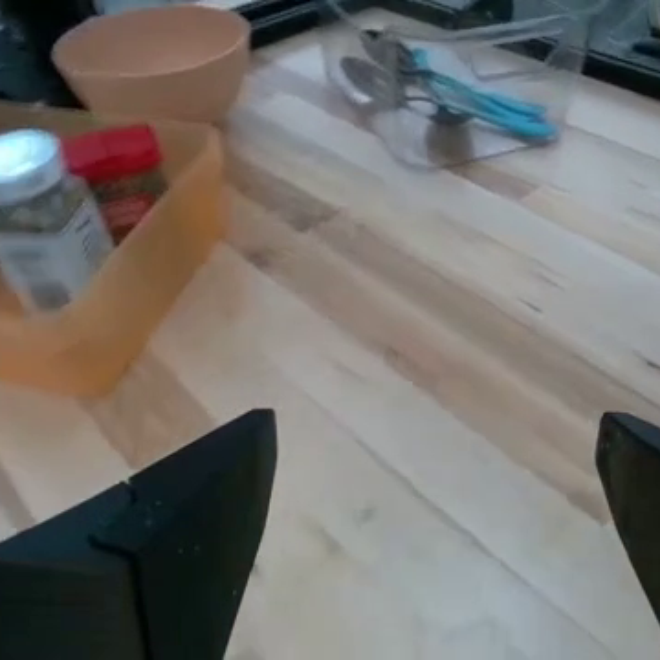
[request] Does reaching the red-lidded jar at pixel (112,156) mean moving the hand left or right?
[reply] left
[request] Which way to the orange tray at pixel (63,351) from the tool tip, left or right?
[reply] left
[request] How much more must the gripper move forward for its fingers to be level with the orange tray at pixel (63,351), in centimeters?
[reply] 17.0 cm
[request] Teleop check — nudging the hand 50 cm forward, would it still be short of the red-lidded jar at pixel (112,156)? Return a boolean.
[reply] false
